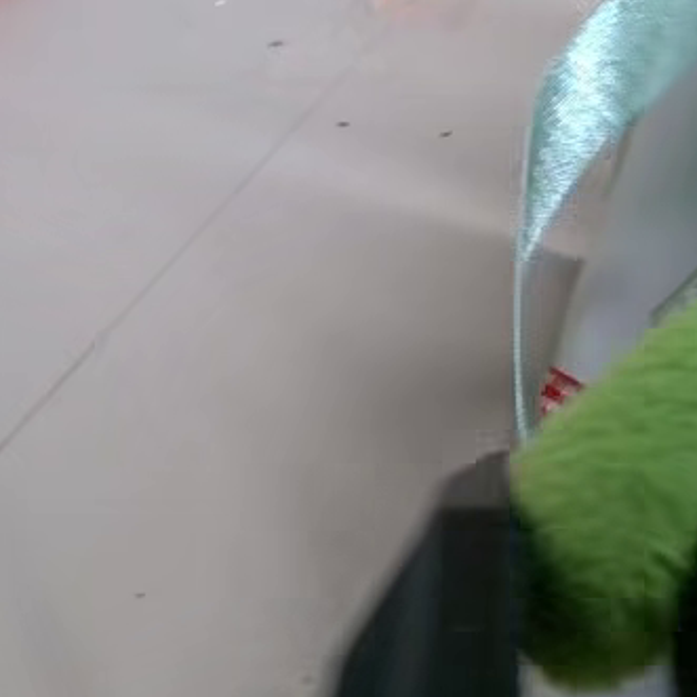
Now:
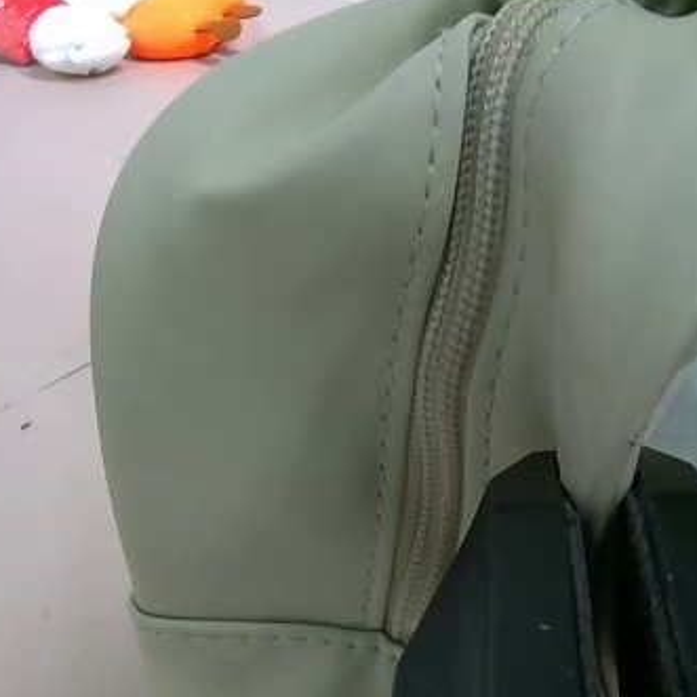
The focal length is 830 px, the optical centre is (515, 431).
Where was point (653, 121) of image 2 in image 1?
out of view
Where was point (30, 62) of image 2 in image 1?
out of view
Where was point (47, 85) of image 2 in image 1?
out of view
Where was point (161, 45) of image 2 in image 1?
out of view
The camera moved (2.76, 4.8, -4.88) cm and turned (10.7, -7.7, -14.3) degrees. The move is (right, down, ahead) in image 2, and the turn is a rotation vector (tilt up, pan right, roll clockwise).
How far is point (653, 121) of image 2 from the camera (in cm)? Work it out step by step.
Same point in image 1: out of view, so can't triangulate
Depth ~ 8.7 cm
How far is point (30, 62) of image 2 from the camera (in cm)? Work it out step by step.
Same point in image 1: out of view, so can't triangulate
Depth ~ 56.0 cm
